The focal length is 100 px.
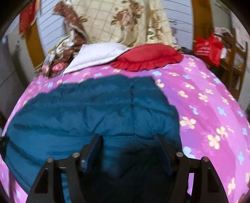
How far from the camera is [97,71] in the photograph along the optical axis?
1.441 feet

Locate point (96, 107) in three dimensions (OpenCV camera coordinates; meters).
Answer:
(-0.043, -0.004, 0.137)

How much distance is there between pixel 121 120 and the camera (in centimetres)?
12.1

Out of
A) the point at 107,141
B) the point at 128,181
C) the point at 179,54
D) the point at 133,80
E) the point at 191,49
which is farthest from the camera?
the point at 191,49

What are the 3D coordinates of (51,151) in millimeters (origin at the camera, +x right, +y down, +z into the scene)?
(-104, 57, 95)

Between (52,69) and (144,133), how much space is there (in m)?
0.929

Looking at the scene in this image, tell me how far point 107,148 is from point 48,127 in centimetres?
11.0

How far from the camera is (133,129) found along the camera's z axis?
0.374ft

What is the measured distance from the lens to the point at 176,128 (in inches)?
4.18

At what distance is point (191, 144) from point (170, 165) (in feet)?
0.453

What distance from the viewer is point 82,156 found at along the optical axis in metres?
0.069

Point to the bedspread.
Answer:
(211, 109)

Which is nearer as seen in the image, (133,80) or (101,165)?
(101,165)

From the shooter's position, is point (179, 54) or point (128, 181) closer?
point (128, 181)

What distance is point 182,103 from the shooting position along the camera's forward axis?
0.231 metres

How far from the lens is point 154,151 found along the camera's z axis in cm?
9.7

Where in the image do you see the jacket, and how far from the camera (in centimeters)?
(93, 109), 13.4 centimeters

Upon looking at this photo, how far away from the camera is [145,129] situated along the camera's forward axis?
11.3 centimetres
